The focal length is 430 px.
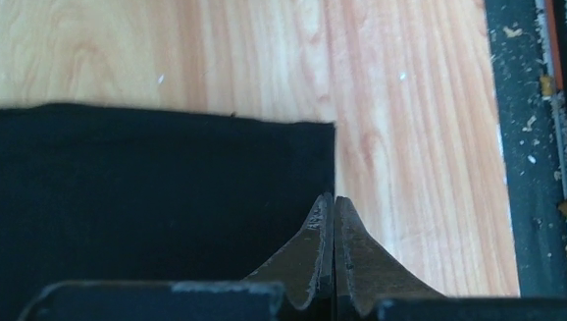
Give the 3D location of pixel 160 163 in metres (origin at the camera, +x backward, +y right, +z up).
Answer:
(-0.177, -0.048, -0.001)

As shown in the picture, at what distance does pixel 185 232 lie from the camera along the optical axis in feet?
0.577

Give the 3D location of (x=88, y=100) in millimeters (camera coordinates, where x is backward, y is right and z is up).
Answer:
(-179, -77, 24)

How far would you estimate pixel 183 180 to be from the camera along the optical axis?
0.578 ft

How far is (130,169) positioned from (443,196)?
5.06 inches

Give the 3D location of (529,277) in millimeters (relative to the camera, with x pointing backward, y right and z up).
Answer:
(-192, 119, -57)

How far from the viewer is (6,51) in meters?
0.180

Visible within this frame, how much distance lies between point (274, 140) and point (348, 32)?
0.055 metres

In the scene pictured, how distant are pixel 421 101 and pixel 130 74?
0.119 m

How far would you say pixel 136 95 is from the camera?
179 mm

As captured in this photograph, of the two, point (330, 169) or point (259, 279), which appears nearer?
point (259, 279)

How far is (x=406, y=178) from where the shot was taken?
17.5 cm

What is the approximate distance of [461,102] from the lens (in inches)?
6.81

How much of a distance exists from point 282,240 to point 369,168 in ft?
0.153

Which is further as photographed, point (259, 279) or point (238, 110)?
point (238, 110)

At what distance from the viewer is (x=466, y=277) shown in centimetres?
17.4

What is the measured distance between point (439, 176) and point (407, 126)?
0.025 m

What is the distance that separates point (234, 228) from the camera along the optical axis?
17.5 cm

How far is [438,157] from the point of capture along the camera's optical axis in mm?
174

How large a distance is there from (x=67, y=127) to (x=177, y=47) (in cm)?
5.3
